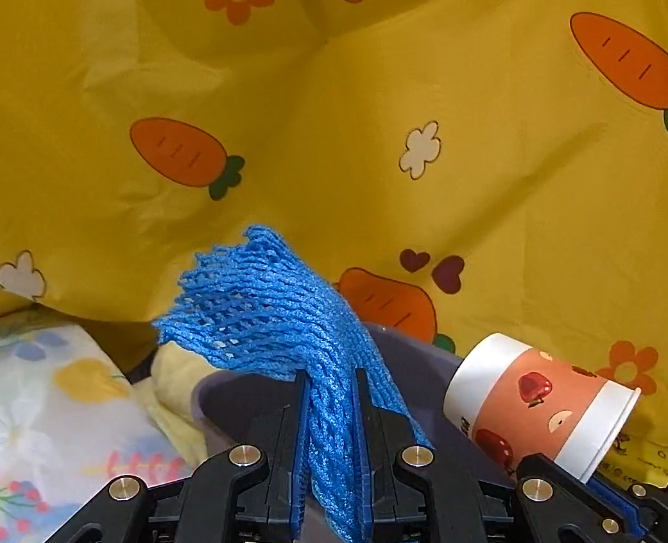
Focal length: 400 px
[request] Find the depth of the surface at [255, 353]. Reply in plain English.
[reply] Approximately 5.2 in.
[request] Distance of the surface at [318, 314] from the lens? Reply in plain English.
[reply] I'd say 5.3 in.
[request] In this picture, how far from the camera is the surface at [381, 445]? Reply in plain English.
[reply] It's roughly 3.2 in from the lens.
